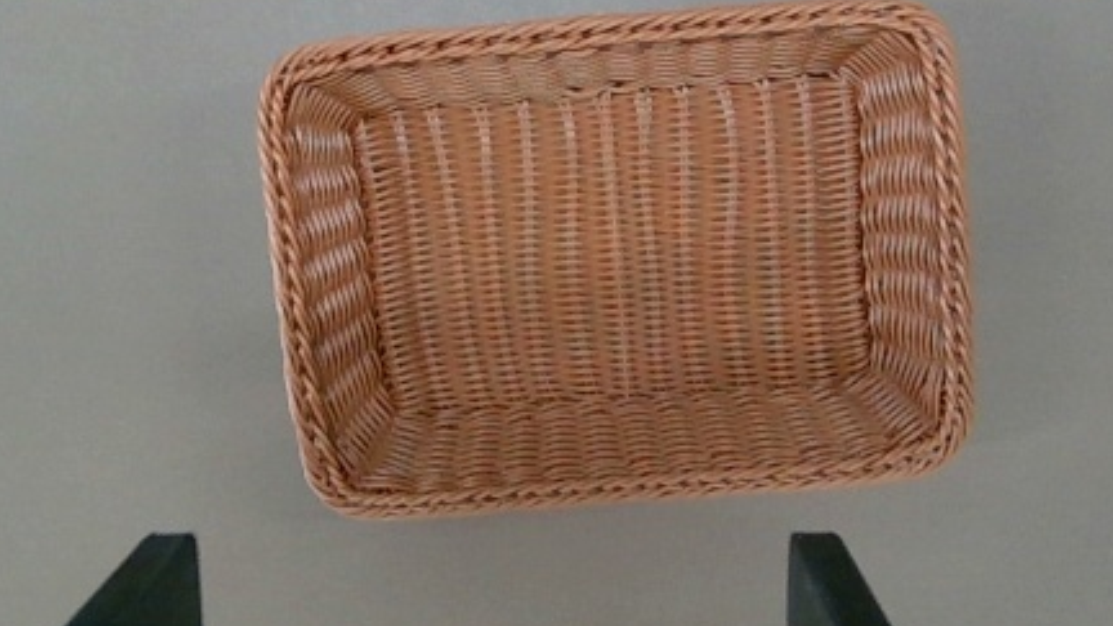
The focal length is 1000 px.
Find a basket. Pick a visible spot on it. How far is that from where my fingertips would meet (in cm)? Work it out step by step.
Where the fingertips would meet: at (496, 556), depth ≈ 16.4 cm
Basket: at (599, 258), depth ≈ 55.6 cm
Forward = object depth - fingertip depth = 55.6 - 16.4 = 39.2 cm
Right of the fingertips ≈ 3.2 cm
Down from the fingertips ≈ -1.8 cm
Distance = sqrt(forward^2 + right^2 + down^2) = sqrt(39.2^2 + 3.2^2 + (-1.8)^2) = 39.4 cm
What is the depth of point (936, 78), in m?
0.48
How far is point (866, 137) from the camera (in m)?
0.54
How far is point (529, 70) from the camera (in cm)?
51.9
